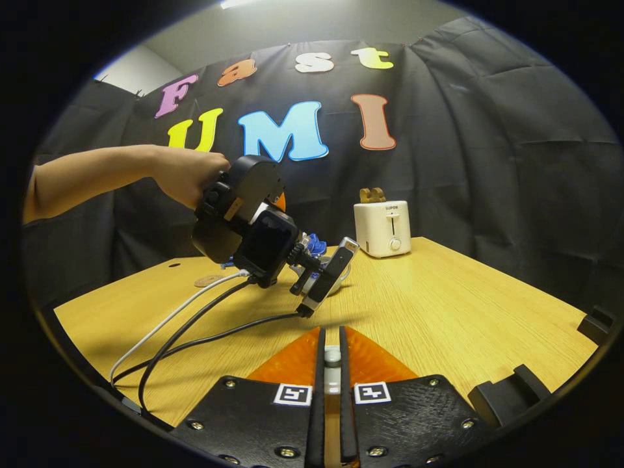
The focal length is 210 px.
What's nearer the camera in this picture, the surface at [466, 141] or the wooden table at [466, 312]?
The wooden table at [466, 312].
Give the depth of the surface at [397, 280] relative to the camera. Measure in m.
0.373 meters.
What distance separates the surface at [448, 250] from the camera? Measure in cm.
50.5 centimeters.
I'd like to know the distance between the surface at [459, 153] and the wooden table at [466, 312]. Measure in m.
0.699 meters.
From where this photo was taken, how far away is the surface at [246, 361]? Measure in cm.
19.0 centimeters.
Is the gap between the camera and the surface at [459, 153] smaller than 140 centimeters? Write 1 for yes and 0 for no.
1
